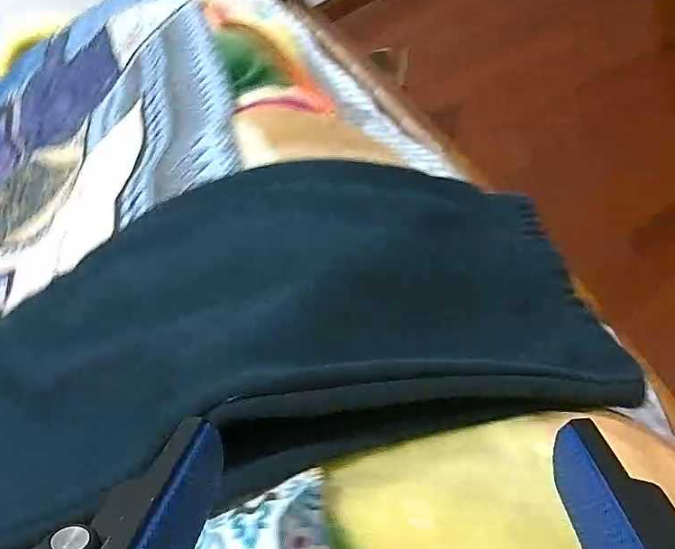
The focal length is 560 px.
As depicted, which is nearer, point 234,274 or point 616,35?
point 234,274

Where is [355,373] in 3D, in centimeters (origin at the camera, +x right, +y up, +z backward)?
(0.5, -3.0, -16.6)

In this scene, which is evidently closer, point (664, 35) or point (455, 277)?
point (455, 277)

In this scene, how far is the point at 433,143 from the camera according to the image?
0.55 metres

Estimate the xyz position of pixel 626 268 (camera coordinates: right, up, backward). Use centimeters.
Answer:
(45.1, 1.2, -79.0)

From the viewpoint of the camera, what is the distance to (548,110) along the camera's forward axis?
3.477 ft

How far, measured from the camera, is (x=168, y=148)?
37.9 centimetres

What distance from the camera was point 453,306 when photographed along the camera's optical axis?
0.21 metres

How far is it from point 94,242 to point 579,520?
32.0 centimetres

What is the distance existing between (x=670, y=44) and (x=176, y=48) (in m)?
1.09

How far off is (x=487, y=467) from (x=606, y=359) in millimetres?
91

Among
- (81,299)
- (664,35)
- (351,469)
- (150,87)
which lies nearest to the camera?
(351,469)

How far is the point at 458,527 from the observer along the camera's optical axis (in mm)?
130

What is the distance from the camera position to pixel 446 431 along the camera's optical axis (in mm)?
163

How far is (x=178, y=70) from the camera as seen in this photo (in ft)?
1.59

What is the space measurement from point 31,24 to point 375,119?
1.34 meters

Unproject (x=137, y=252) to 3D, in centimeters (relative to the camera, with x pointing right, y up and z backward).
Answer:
(-9.9, 1.1, -26.2)

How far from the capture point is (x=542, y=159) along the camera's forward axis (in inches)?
38.98

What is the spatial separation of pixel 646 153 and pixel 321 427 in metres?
0.97

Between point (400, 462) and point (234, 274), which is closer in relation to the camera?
point (400, 462)

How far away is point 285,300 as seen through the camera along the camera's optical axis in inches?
7.91

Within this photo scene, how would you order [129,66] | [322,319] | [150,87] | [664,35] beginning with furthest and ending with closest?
[664,35] → [129,66] → [150,87] → [322,319]

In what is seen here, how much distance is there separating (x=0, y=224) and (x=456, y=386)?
512 millimetres
